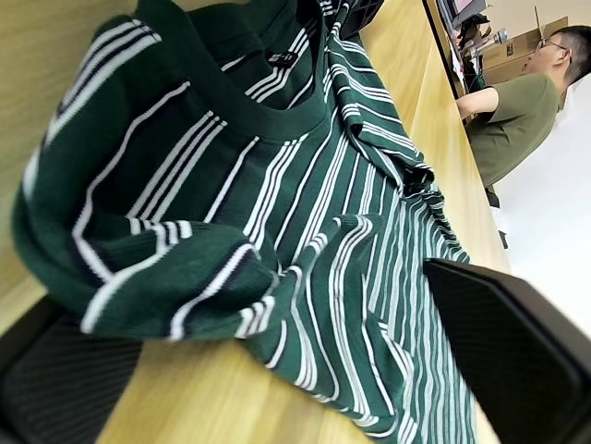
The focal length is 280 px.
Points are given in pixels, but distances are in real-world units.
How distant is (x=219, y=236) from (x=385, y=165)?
0.687 feet

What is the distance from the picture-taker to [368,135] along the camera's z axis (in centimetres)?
24.3

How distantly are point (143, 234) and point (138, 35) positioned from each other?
6.3 centimetres

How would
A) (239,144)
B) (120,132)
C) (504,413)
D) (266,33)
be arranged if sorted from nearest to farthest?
1. (504,413)
2. (120,132)
3. (239,144)
4. (266,33)

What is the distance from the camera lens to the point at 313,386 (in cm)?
13.2

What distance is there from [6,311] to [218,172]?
0.080 meters

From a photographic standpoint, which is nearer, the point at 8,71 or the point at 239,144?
the point at 8,71

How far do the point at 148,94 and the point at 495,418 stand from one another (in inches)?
5.28

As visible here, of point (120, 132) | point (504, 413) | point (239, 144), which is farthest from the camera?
point (239, 144)

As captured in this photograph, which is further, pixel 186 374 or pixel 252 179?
pixel 252 179

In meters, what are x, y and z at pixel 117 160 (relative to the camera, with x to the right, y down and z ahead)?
(-0.055, -0.024, 0.086)

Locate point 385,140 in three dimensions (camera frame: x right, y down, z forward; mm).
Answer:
(83, -92, 263)

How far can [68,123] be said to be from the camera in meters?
0.072

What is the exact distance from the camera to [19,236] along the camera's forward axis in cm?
6.4

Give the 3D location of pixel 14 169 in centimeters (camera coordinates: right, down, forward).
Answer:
(-7.5, -1.8, 7.3)

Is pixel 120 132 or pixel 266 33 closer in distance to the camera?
pixel 120 132

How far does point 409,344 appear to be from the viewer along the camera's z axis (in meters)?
0.217

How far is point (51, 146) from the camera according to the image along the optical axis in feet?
0.225

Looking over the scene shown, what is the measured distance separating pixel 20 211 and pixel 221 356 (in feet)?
0.245

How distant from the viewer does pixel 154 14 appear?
10.0cm

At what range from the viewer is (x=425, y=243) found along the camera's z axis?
30.4 cm

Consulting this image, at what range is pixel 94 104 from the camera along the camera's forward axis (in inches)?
3.03
